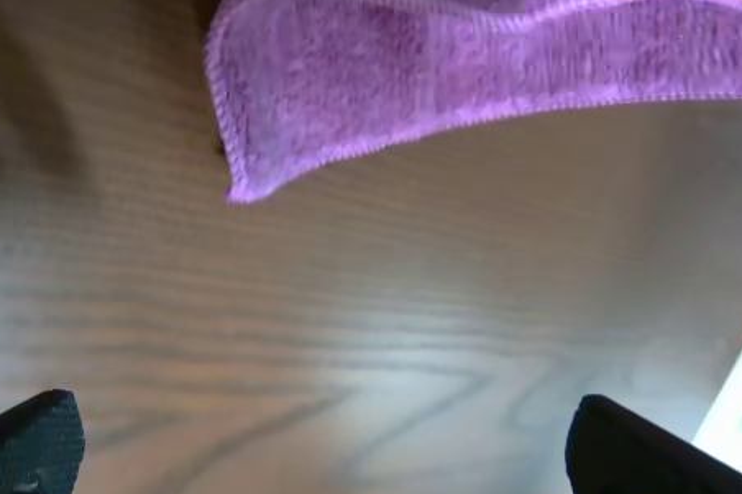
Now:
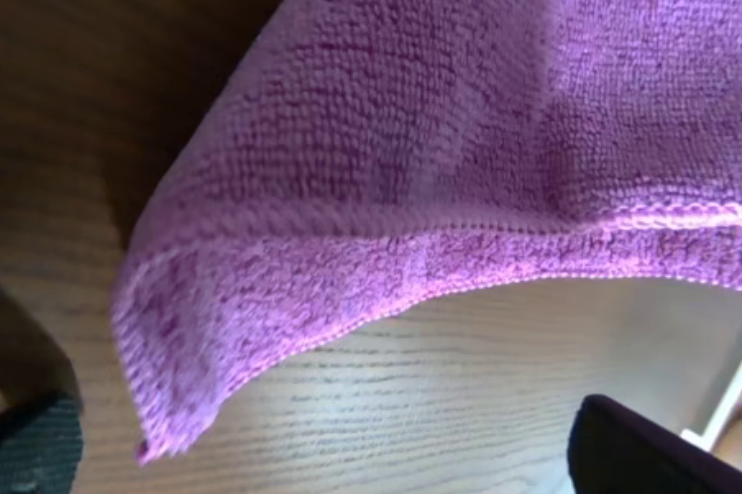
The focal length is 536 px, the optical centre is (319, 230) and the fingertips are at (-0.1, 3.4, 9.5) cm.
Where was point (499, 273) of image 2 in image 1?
[499, 108]
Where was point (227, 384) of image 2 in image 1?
[283, 171]
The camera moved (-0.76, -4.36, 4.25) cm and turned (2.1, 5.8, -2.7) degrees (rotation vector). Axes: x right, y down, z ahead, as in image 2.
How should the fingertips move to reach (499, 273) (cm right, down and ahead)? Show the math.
Match in image 1: (499, 108)
Lens distortion: small
With the camera's turn undone = (499, 108) rotated by (-2.1, -5.8, 2.7) degrees = (444, 139)
Shift in y = 139 - 273 = -134 px
Pixels from centre = 139 - 230 = -91 px
Depth = (focal length * move down - pixels from centre * move ahead) / shift = (536 * (-4.36) - (-91) * 4.25) / (-134) = (-2336.96 - (-386.75)) / (-134) = -1950.21 / (-134) = 14.6 cm
Right of the camera = (x - centre x) * depth / focal length = (499 - 319) * 14.6 / 536 = 4.9 cm
Down from the camera = (y - centre y) * depth / focal length = (273 - 230) * 14.6 / 536 = 1.2 cm
From the fingertips = (right, down, depth) - fingertips = (4.9, 1.2, 14.6) - (-0.1, 3.4, 9.5) = (5.0, -2.2, 5.1) cm
If I closed now, would that point be between the fingertips? no
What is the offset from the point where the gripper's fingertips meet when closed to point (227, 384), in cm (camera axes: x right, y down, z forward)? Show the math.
Match in image 1: (283, 171)
Lens distortion: small
With the camera's turn undone = (283, 171) rotated by (-2.1, -5.8, 2.7) degrees = (231, 187)
Shift in y = 187 - 384 = -197 px
Pixels from centre = 187 - 230 = -43 px
Depth = (focal length * move down - pixels from centre * move ahead) / shift = (536 * (-4.36) - (-43) * 4.25) / (-197) = (-2336.96 - (-182.75)) / (-197) = -2154.21 / (-197) = 10.9 cm
Right of the camera = (x - centre x) * depth / focal length = (227 - 319) * 10.9 / 536 = -1.9 cm
Down from the camera = (y - centre y) * depth / focal length = (384 - 230) * 10.9 / 536 = 3.1 cm
From the fingertips = (right, down, depth) - fingertips = (-1.9, 3.1, 10.9) - (-0.1, 3.4, 9.5) = (-1.8, -0.3, 1.4) cm
If I closed now, would that point be between the fingertips? maybe
